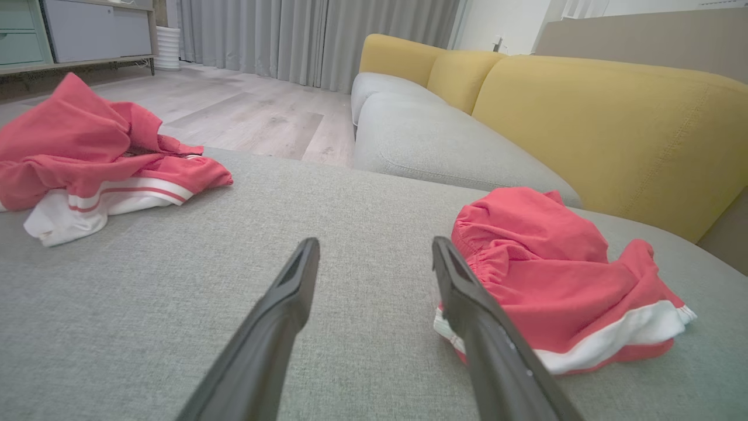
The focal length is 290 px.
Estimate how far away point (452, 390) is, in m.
0.17
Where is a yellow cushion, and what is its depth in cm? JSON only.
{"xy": [634, 127], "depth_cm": 66.9}
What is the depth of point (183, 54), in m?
3.17
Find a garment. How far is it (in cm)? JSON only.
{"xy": [593, 309], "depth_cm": 19.2}
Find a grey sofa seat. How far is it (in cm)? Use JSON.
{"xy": [125, 302], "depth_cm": 17.7}
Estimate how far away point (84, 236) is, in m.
0.21
